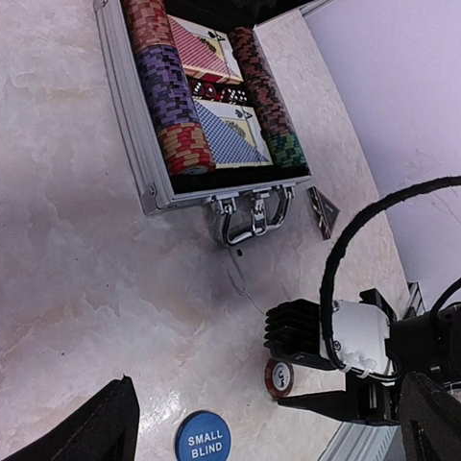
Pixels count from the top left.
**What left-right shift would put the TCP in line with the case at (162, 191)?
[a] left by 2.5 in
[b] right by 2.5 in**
a

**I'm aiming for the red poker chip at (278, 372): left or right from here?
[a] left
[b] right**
b

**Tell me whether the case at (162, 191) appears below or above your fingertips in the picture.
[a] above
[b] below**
a

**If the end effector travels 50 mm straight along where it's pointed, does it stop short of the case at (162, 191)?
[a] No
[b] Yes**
b

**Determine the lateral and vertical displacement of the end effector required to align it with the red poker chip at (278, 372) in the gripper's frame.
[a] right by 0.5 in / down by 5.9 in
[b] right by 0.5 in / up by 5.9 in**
a

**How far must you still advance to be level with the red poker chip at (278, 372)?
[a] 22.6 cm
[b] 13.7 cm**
b

